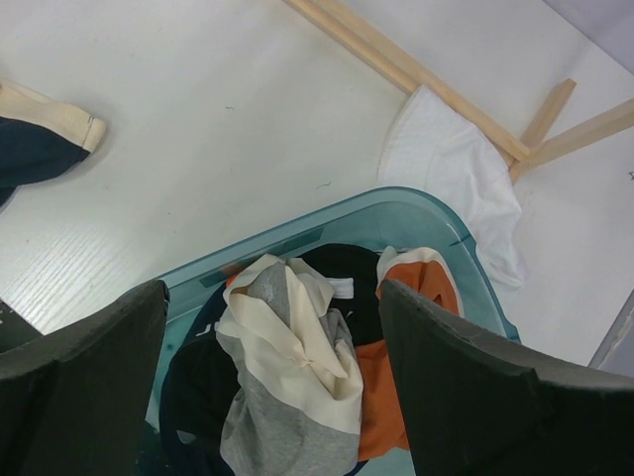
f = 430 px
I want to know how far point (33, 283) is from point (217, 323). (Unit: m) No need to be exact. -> Straight line: 0.20 metres.
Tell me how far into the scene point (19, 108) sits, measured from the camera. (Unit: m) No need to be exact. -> Close to 0.42 metres.
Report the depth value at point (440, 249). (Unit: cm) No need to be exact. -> 43 centimetres from the camera.
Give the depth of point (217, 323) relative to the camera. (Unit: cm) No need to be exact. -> It's about 38 centimetres away.
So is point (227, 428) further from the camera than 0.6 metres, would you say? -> No.
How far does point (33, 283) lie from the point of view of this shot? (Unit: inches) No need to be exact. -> Maybe 16 inches.
